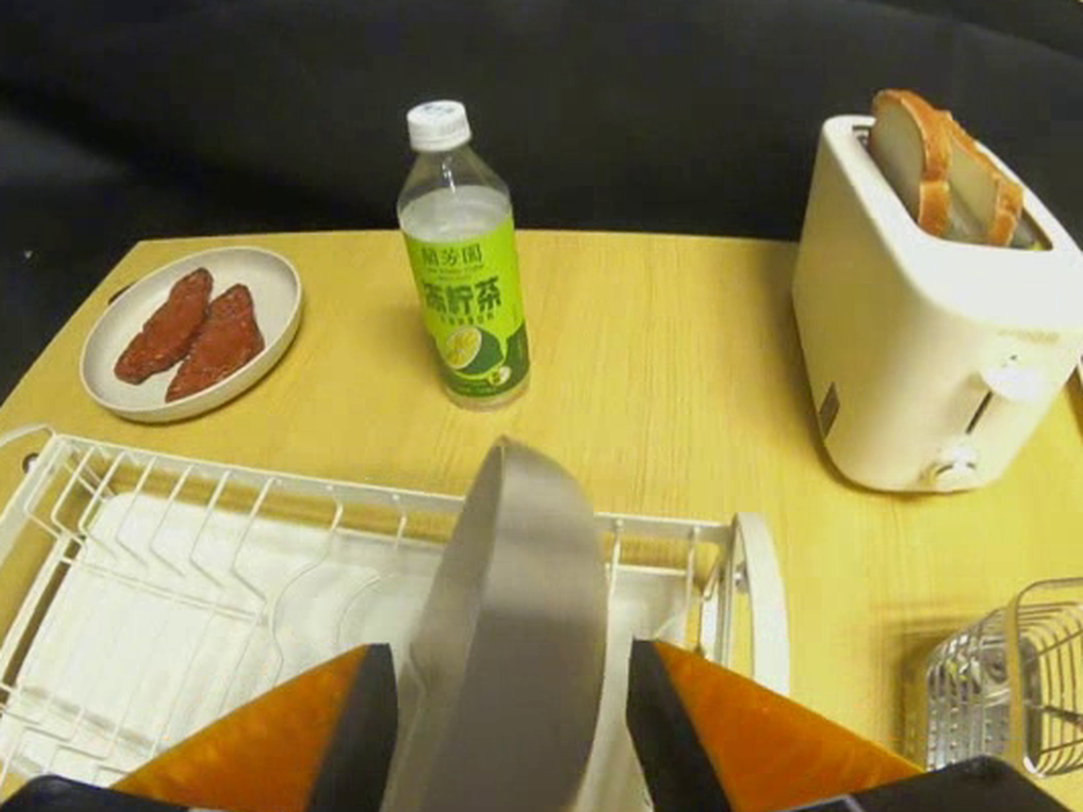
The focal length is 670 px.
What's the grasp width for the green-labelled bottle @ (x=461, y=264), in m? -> 0.056 metres
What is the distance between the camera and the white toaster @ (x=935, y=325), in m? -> 0.253 metres
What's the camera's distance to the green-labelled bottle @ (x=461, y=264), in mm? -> 337 millimetres
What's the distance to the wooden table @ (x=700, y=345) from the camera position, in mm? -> 462 millimetres
